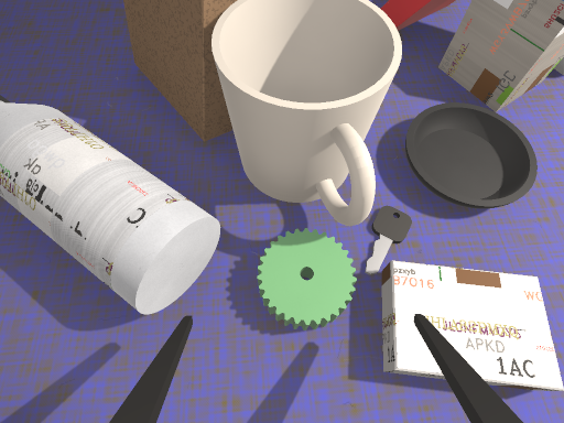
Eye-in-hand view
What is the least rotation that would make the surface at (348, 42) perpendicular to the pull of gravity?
Around 86 deg.
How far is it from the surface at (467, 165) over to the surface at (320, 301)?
Around 13.6 centimetres.
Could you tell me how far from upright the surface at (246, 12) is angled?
Around 4 deg.
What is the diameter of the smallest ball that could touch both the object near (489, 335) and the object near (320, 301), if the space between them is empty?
Around 1.7 centimetres.
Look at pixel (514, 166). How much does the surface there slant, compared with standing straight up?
Around 37 deg.
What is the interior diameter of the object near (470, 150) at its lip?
Around 7.0 centimetres.
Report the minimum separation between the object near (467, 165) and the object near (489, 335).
Around 3.9 centimetres.
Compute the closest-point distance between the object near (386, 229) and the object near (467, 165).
Around 1.9 centimetres.
